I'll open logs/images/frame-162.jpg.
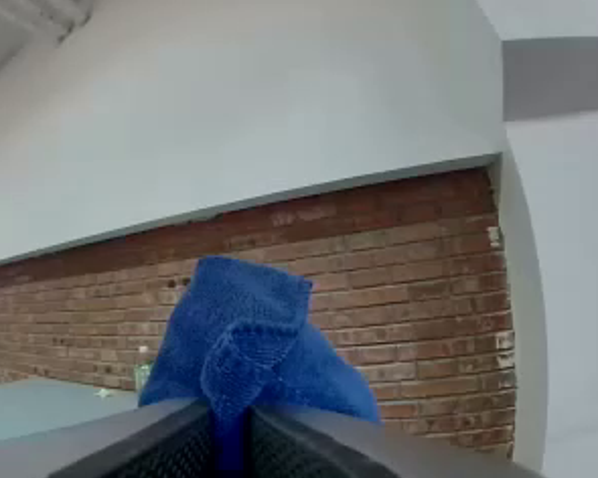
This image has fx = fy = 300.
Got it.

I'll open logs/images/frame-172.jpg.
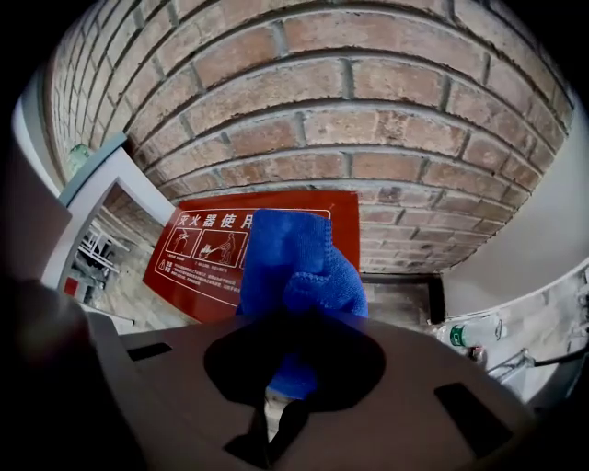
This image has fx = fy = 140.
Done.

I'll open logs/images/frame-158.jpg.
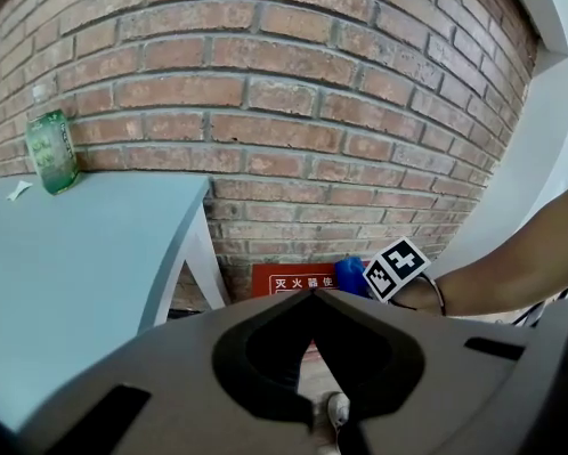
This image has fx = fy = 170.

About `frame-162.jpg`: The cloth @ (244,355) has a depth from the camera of 9.9 cm.
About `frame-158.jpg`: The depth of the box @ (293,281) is 40.9 cm.
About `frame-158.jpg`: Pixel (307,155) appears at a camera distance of 30.2 cm.
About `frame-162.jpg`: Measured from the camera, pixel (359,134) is 89.8 cm away.
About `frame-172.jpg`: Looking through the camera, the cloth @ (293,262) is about 11.0 cm away.
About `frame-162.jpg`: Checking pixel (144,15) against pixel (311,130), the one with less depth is pixel (311,130).
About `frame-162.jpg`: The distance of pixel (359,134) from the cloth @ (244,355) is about 89.3 cm.
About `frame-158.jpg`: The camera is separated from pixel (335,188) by 35.6 cm.
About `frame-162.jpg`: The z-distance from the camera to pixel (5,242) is 120.8 cm.
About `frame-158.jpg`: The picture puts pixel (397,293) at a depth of 24.8 cm.
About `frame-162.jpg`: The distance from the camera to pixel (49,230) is 112.5 cm.
